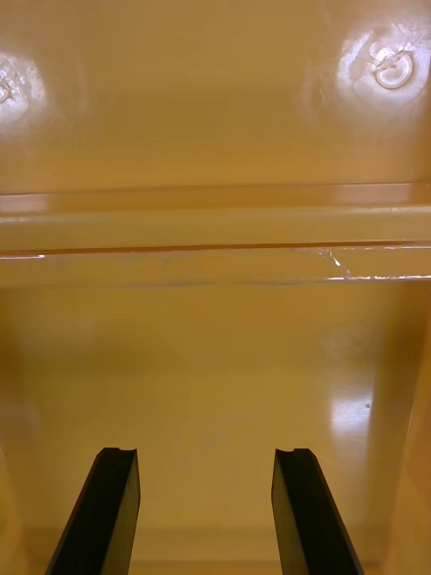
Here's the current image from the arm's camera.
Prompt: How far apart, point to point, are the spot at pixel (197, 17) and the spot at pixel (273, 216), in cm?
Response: ~11.5 cm

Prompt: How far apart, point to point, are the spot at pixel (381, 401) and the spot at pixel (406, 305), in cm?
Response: ~7.3 cm

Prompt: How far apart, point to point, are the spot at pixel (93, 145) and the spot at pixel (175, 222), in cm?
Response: ~8.8 cm

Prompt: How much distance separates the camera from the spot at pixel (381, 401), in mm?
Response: ~248 mm

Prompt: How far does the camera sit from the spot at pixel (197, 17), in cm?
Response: ~17.4 cm

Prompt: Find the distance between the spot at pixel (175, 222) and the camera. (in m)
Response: ~0.145 m

